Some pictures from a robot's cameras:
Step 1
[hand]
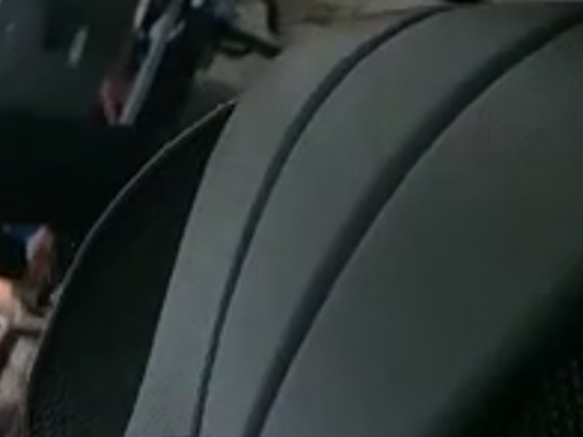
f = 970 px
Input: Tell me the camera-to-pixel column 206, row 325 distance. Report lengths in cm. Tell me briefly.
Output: It's roughly 12.4 cm from the lens.
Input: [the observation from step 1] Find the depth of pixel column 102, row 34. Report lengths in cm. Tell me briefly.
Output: About 325.5 cm from the camera.
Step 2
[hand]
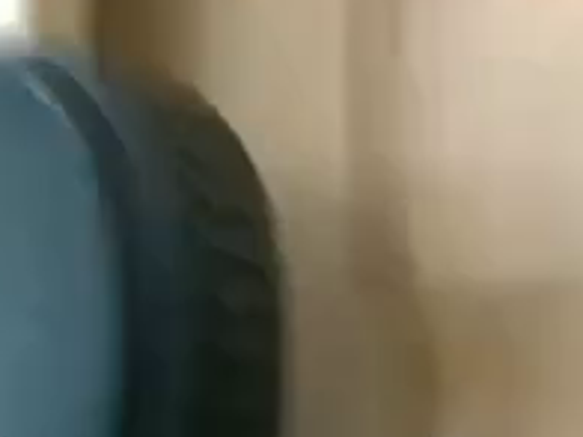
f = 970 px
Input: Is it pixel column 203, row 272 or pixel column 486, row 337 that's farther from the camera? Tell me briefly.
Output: That's pixel column 486, row 337.
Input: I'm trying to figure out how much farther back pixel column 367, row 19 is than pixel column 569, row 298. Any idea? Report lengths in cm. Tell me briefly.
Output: About 2.8 cm further away.
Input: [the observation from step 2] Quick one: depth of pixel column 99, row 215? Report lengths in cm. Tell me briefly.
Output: Maybe 10.7 cm.
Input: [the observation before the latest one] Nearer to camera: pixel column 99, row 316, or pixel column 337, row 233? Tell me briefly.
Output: Pixel column 337, row 233 is nearer the lens.
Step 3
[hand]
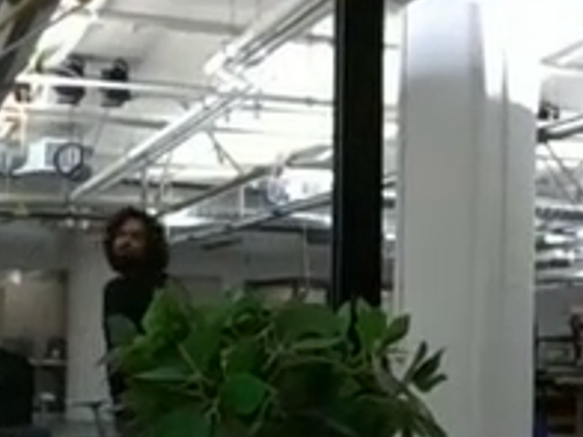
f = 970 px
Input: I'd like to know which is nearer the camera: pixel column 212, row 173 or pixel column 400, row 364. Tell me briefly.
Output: Pixel column 400, row 364 is closer.
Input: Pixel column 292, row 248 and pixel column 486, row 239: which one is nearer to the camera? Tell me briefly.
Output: Pixel column 486, row 239 is nearer.
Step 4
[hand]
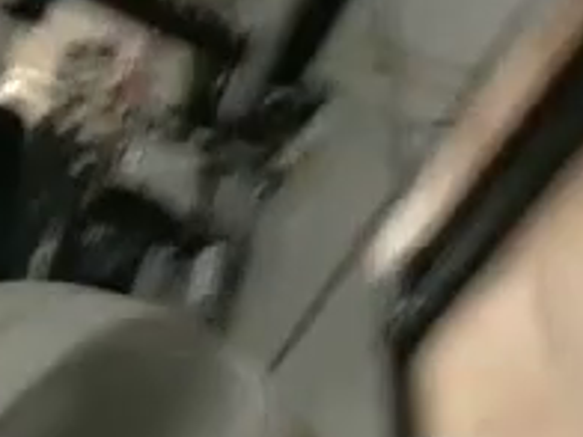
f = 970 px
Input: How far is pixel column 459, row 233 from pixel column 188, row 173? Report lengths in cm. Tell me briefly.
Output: Straight line: 439.7 cm.
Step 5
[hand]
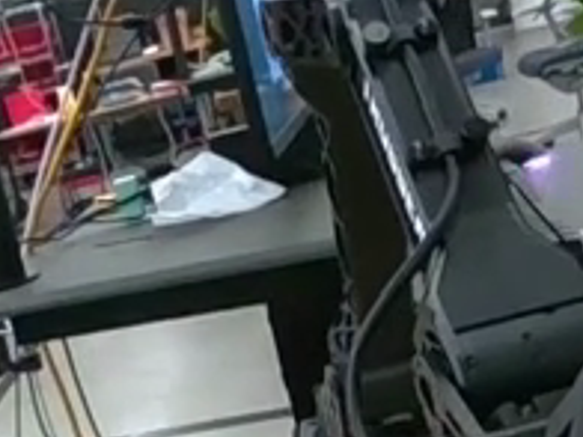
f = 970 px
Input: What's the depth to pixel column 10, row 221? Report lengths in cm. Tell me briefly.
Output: Its depth is about 112.4 cm.
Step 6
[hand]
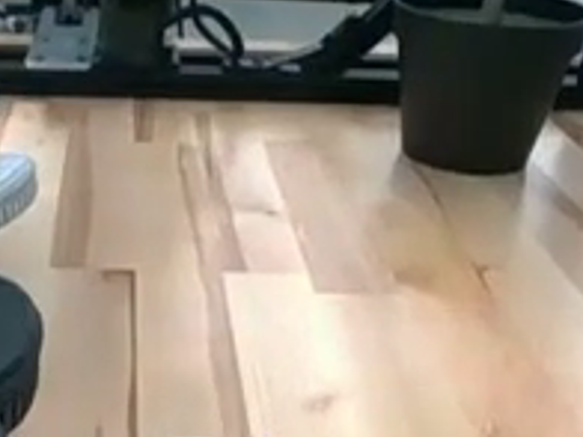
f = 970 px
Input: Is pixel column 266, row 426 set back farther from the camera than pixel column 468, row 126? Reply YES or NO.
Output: NO
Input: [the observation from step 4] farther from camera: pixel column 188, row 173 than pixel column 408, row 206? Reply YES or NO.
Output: YES
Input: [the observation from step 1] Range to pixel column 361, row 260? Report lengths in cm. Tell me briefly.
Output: Its depth is about 10.5 cm.
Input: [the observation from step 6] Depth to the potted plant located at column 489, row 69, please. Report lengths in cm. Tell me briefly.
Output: The camera is 57.0 cm from the potted plant located at column 489, row 69.
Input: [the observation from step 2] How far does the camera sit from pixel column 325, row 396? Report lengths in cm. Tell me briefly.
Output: Roughly 15.8 cm.
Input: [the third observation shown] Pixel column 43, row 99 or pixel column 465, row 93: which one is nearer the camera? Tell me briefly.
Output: Pixel column 465, row 93, I think.
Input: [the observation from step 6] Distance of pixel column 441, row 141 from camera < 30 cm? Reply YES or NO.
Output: NO
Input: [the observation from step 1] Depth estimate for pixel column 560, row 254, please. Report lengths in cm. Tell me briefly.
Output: That's 8.4 cm.
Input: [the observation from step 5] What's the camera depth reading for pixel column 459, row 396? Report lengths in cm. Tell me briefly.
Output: 37.2 cm from the camera.
